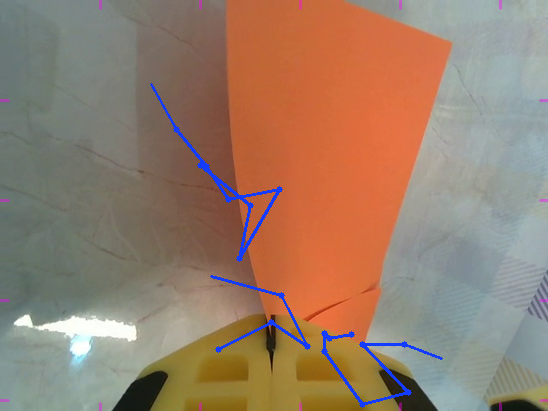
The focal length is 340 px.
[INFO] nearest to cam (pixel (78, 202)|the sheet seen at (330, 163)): Pixel (78, 202)
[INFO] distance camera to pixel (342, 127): 4.9 inches
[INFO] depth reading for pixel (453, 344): 12.9 inches
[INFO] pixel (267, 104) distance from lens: 4.1 inches
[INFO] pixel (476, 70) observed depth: 7.3 inches
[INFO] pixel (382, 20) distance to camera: 4.7 inches
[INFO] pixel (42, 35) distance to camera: 2.6 inches
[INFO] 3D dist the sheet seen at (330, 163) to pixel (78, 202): 3.3 inches
